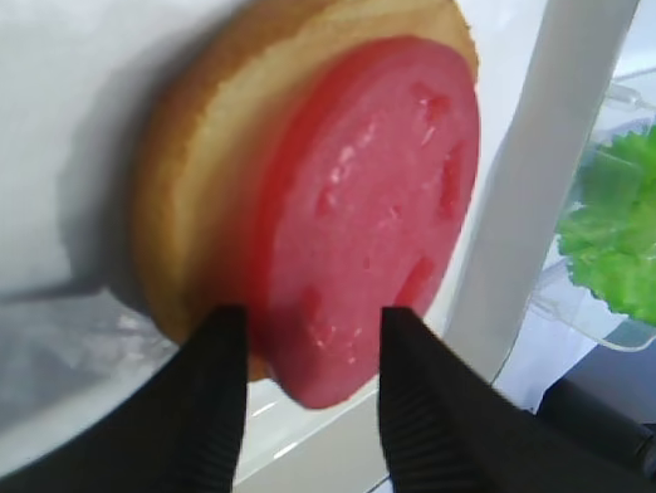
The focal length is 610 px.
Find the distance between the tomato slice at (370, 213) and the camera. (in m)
0.128m
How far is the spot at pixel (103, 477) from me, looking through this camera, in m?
0.064m
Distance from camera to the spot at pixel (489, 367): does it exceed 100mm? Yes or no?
yes
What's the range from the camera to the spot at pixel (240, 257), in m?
0.112m
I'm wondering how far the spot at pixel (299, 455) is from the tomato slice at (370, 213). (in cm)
11.7cm
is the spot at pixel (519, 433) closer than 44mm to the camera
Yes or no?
no
